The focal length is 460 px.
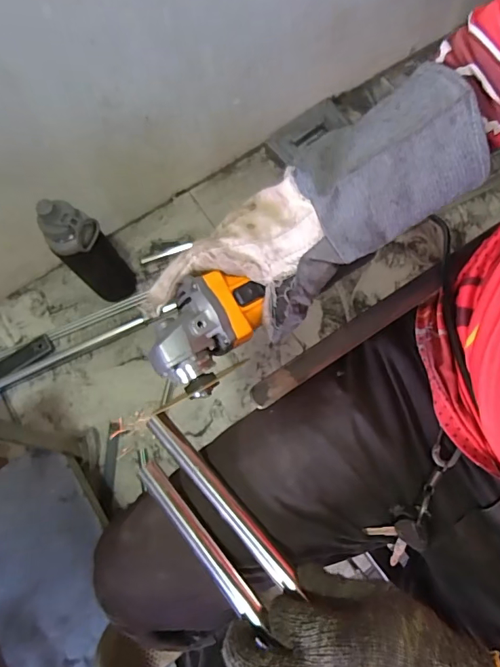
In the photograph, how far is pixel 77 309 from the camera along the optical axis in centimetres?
109.6

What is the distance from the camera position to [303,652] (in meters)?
0.26

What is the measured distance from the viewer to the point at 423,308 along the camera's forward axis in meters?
0.43

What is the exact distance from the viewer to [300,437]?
1.201 feet

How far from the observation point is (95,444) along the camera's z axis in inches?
37.96

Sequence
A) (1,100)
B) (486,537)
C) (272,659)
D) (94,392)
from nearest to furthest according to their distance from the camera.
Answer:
(272,659) → (486,537) → (1,100) → (94,392)

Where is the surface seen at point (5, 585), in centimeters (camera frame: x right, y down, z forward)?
(-40.5, 42.6, 75.2)

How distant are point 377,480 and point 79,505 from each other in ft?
2.07

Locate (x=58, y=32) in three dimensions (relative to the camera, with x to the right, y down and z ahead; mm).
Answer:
(-288, -450, 785)

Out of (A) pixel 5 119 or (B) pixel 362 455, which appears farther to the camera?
(A) pixel 5 119

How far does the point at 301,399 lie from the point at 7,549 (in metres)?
0.68

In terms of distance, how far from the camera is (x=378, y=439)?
36.4 centimetres

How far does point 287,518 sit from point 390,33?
127.3 centimetres

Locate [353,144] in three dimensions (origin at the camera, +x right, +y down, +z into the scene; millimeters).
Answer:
(86, -149, 389)

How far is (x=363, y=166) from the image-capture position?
0.35 m

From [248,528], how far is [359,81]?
4.071 ft

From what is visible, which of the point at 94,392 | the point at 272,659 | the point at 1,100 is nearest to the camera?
the point at 272,659

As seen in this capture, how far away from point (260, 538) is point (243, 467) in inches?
2.25

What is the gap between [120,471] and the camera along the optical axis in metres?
0.96

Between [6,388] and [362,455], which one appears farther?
[6,388]

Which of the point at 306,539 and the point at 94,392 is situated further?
the point at 94,392

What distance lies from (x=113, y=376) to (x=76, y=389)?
3.28 inches

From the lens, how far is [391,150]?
349 millimetres
